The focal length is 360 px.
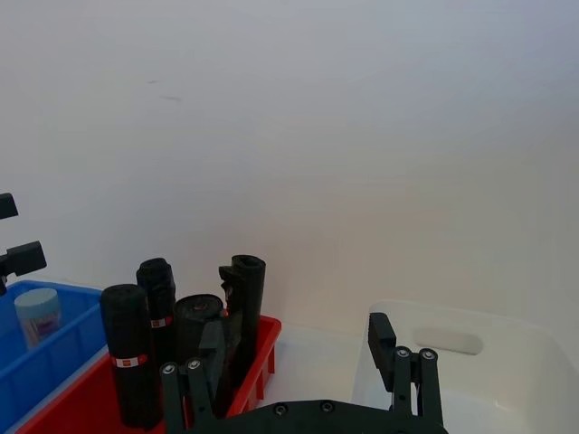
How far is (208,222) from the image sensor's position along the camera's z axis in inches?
22.90

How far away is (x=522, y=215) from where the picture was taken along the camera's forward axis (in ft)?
1.462

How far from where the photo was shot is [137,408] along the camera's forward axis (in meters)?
0.379

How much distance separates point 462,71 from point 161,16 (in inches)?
16.07

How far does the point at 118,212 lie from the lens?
0.628 meters

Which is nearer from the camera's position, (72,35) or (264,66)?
(264,66)

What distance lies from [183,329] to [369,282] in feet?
0.999

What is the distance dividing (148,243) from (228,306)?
266mm

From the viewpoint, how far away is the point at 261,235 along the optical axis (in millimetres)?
562

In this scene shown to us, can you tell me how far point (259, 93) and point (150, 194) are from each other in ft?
0.837

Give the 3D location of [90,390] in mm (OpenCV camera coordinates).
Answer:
(-210, 183, 374)

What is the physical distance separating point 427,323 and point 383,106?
0.278 meters

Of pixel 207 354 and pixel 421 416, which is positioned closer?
pixel 421 416

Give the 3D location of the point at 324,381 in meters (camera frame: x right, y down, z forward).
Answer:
(0.049, 0.218, 0.473)

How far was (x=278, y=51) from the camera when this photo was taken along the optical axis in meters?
0.469

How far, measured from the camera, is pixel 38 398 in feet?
1.378

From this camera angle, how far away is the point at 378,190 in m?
0.488

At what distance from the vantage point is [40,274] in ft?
2.419

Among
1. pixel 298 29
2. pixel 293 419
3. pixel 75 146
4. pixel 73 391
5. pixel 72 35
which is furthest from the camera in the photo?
pixel 75 146

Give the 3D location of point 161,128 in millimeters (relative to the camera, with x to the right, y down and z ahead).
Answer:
(-197, -138, 552)

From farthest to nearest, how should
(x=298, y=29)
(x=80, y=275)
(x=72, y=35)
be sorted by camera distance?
(x=80, y=275) → (x=72, y=35) → (x=298, y=29)

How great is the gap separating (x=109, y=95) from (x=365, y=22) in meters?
0.400

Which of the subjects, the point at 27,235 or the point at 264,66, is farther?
the point at 27,235
